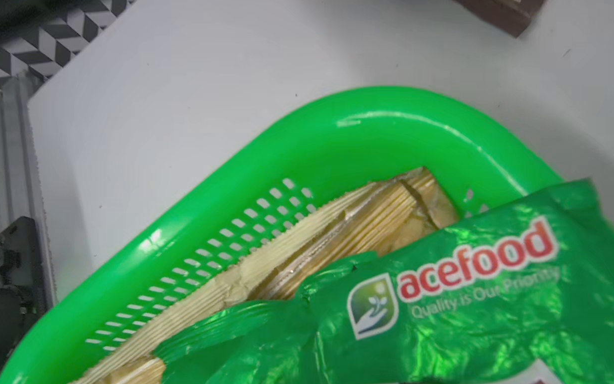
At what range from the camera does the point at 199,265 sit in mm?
170

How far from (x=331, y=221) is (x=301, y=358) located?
6.1 cm

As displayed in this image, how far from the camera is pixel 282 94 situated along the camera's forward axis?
0.921ft

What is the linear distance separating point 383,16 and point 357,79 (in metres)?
0.054

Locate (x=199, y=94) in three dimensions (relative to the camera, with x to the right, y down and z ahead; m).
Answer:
(-0.101, -0.085, 0.314)

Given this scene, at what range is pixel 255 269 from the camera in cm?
16.6

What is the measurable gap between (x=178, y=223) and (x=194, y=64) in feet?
0.732

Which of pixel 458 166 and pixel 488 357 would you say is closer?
pixel 488 357

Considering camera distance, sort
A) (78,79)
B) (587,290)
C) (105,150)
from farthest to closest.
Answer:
(78,79) > (105,150) > (587,290)

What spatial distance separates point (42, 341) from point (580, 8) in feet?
1.164

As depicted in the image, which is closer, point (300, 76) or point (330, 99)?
point (330, 99)

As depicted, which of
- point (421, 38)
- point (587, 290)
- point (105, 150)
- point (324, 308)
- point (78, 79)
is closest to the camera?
point (587, 290)

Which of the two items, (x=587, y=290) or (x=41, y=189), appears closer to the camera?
(x=587, y=290)

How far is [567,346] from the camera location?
0.093 m

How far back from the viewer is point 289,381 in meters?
0.113

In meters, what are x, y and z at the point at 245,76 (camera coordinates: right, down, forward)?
(-0.055, -0.096, 0.302)

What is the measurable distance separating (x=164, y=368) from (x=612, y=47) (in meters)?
0.298

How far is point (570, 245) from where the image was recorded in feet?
0.322

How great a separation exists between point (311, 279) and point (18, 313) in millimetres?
284

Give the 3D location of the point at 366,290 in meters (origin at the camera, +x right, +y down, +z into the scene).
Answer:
(0.021, 0.033, 0.119)

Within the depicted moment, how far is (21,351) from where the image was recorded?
0.155m

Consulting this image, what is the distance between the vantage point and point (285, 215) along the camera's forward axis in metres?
0.172

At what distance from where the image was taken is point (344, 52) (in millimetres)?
273
